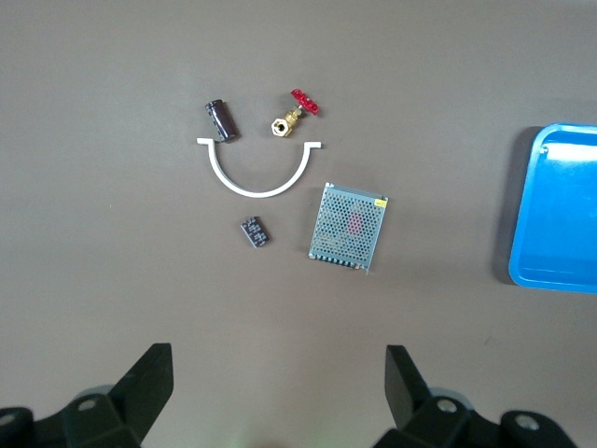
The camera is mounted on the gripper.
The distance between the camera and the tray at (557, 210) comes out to 59.4 centimetres.
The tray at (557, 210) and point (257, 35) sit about 56.4 centimetres from each other.
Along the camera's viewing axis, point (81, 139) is 60.3 centimetres out.
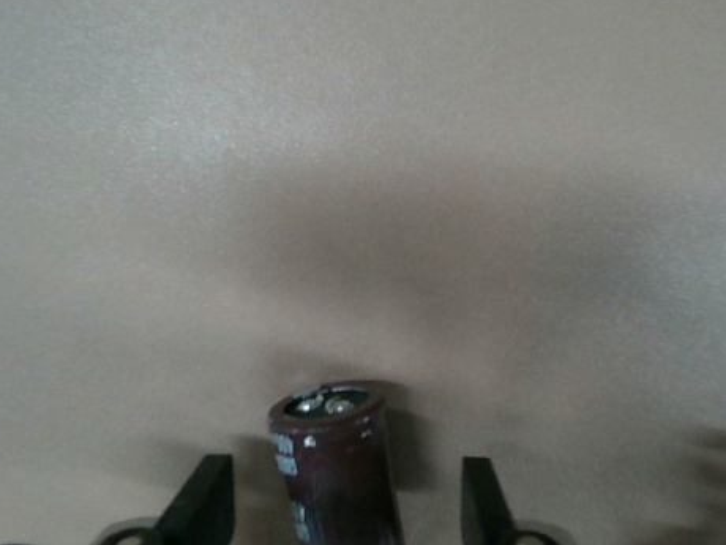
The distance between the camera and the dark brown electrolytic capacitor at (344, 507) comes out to 14.1 centimetres.
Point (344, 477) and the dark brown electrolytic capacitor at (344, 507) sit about 0.7 centimetres from each other.
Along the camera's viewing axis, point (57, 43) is 15.6 centimetres out.
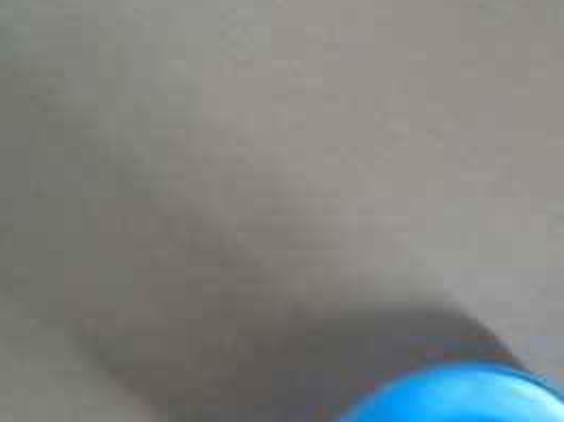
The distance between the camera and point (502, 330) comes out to 21.3 centimetres.
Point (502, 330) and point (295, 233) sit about 6.0 centimetres from each other.
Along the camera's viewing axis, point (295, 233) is 21.2 centimetres out.
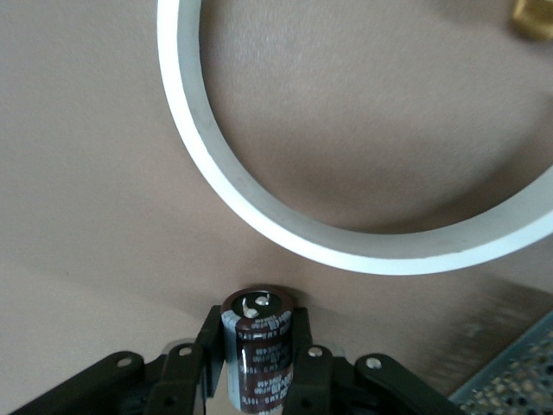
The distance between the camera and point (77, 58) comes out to 14.3 centimetres.
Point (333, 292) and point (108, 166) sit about 12.1 centimetres from each other.
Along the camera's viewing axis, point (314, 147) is 13.9 centimetres out.
